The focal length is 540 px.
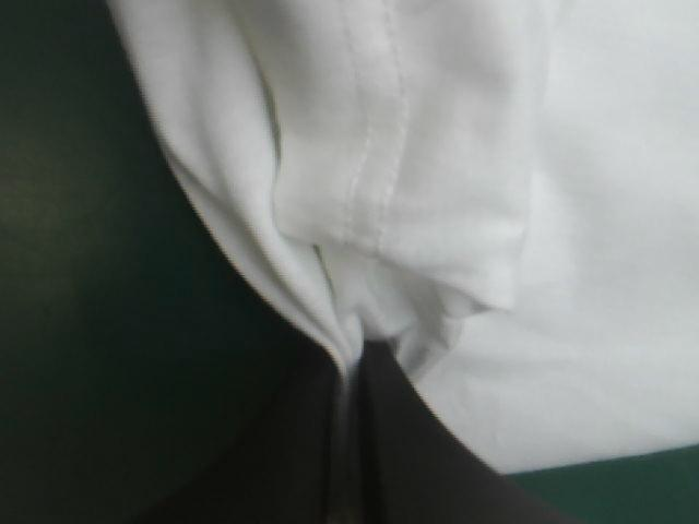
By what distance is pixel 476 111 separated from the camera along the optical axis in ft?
0.290

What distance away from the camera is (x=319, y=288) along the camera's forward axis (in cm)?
9.8

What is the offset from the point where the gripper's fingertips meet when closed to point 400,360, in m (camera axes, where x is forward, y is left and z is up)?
(-0.012, -0.010, 0.006)

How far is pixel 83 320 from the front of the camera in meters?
0.106

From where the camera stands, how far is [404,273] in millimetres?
97

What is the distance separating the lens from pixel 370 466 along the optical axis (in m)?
0.087

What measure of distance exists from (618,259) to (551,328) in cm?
1.9

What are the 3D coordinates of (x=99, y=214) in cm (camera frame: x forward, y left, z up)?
(10.1, 4.5, 0.4)

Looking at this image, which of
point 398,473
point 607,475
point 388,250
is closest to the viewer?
point 398,473

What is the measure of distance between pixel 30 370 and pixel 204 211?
4.9cm

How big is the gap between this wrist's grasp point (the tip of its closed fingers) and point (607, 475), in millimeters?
65

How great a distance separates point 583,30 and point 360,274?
0.058 m

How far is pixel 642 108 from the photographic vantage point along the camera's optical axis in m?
0.101

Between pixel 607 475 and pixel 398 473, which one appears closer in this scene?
pixel 398 473

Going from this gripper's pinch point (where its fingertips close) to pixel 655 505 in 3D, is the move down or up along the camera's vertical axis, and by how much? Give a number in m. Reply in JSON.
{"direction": "down", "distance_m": 0.035}

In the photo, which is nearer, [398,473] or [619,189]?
[398,473]

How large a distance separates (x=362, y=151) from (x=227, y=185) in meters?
0.024

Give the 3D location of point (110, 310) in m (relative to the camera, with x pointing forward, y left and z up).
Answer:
(0.106, 0.046, -0.015)

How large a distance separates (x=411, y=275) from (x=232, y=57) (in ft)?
0.156

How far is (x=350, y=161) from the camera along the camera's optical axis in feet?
0.296

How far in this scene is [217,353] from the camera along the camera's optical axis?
11.1cm

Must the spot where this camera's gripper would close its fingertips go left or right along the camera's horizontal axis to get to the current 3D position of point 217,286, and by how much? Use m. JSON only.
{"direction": "left", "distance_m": 0.027}

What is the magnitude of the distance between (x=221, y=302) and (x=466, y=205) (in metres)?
0.052

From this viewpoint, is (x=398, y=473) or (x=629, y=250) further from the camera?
(x=629, y=250)

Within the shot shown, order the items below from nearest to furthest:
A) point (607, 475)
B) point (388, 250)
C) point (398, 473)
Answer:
point (398, 473)
point (388, 250)
point (607, 475)

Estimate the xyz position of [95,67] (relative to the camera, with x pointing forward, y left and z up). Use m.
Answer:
(0.093, 0.043, 0.029)

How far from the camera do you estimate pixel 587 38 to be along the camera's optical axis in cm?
9.6
